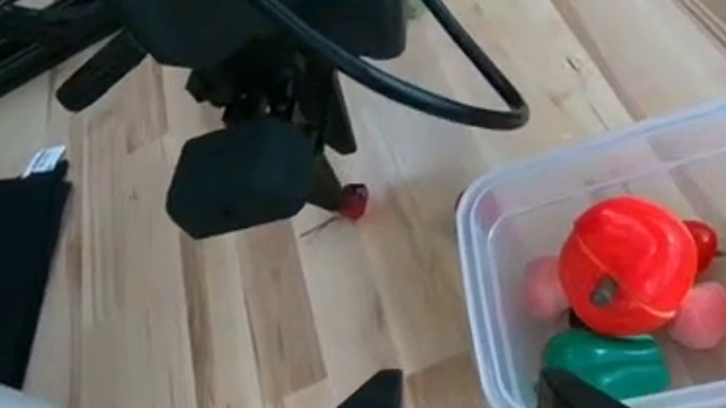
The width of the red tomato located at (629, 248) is 5.3 centimeters.
